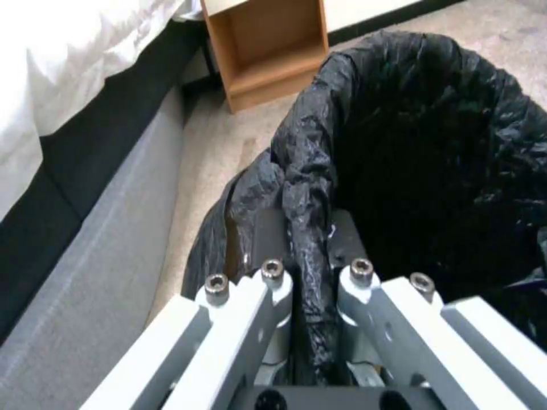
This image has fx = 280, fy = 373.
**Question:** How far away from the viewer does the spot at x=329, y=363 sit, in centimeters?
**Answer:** About 9 centimeters

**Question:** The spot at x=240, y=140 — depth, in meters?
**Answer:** About 0.94 meters

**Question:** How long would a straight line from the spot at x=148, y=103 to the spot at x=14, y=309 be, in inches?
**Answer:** About 18 inches

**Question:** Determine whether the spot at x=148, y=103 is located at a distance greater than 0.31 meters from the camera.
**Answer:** Yes

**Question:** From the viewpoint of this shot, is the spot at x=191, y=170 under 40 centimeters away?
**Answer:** No

